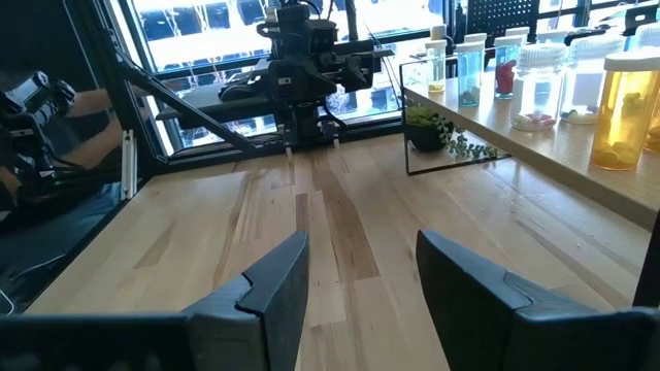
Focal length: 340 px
Relative to the gripper, the bottle at (631, 88) is on the right.
Only counting the approach direction, the white cap at (635, 61) is forward of the fingertip plane by 8.1 cm.
To point right at the white cap at (635, 61), the image-frame shift for the gripper is up.
